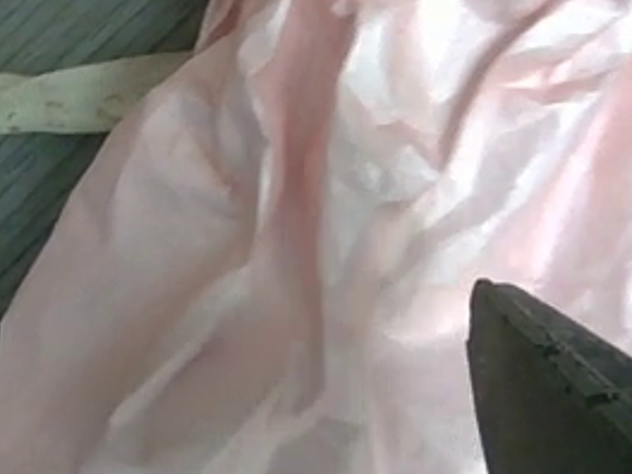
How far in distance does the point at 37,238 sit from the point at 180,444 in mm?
65

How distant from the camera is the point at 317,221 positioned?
15.4 cm

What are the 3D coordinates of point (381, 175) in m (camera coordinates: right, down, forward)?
(0.010, -0.009, 0.156)

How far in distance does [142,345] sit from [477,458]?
5.7 cm

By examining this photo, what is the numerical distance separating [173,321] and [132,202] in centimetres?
2.2

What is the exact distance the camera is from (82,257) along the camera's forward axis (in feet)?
0.565

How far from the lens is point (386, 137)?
0.509 ft

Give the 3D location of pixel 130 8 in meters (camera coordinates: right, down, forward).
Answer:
(-0.037, -0.045, 0.199)

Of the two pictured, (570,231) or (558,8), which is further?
(570,231)

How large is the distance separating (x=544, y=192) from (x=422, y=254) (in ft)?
0.083

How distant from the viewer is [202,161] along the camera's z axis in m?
0.163

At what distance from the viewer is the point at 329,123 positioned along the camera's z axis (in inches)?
6.04

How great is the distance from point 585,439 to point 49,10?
13.6cm

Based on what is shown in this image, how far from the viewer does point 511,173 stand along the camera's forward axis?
16.5 centimetres

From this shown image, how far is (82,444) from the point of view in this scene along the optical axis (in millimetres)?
158

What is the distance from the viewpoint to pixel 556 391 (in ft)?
0.370

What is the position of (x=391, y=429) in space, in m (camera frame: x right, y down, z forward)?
(0.011, 0.029, 0.162)

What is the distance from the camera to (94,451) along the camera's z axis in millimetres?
157
